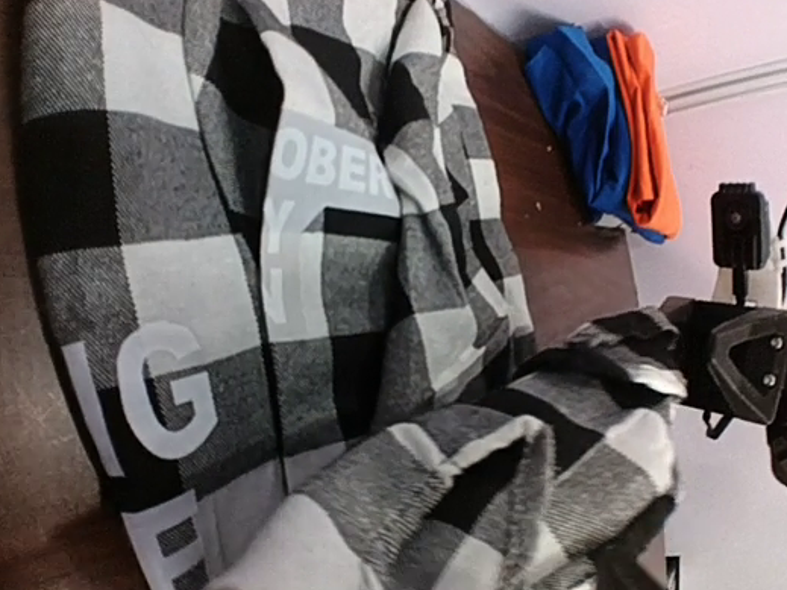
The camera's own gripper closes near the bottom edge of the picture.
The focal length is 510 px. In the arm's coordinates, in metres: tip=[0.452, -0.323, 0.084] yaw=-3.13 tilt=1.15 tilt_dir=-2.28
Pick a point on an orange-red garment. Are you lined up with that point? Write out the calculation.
Orange-red garment: at (651, 197)
Spot straight below the gripper: (241, 537)
Offset right in the picture ≈ 0.343 m
Offset up in the picture ≈ 0.268 m
Picture right, in the arm's axes = (cos(yaw), sin(yaw)) = (cos(-3.13), sin(-3.13)) = (-1.000, -0.012)
Picture up, in the arm's axes = (-sin(yaw), cos(yaw)) = (0.012, -1.000)
Move = offset right × picture right + offset up × picture up = 0.343 × (-1.000, -0.012) + 0.268 × (0.012, -1.000) = (-0.340, -0.272) m
New position = tip + move = (0.452, -0.323) + (-0.340, -0.272) = (0.112, -0.595) m
Distance to move = √((-0.340)² + (-0.272)²) = 0.435 m
Lined up (within 0.02 m)? 0.435 ≥ 0.02, so no
